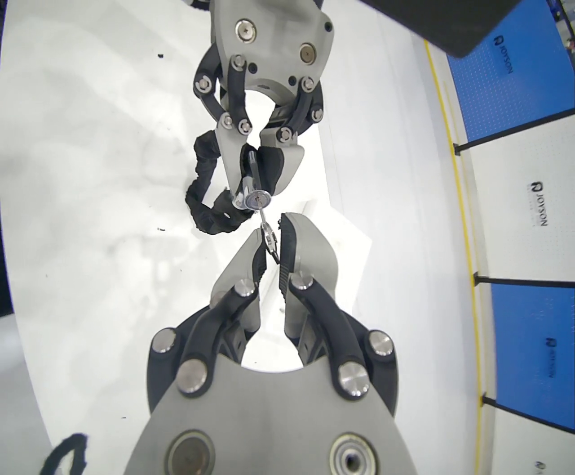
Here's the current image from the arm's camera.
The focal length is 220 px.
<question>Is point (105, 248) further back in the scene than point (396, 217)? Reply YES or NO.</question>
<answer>NO</answer>
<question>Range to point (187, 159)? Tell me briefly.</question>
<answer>About 1.3 feet.</answer>
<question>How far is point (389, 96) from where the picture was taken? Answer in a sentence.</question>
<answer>The camera is 5.9 feet from point (389, 96).</answer>
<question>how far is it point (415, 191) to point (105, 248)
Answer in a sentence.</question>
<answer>My estimate is 7.1 feet.</answer>
